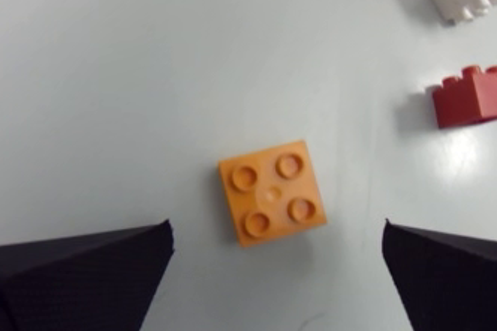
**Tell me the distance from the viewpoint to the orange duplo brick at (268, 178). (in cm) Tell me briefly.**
Around 11.5 centimeters.

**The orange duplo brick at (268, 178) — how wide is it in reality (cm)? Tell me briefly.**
Something like 3.0 centimeters.

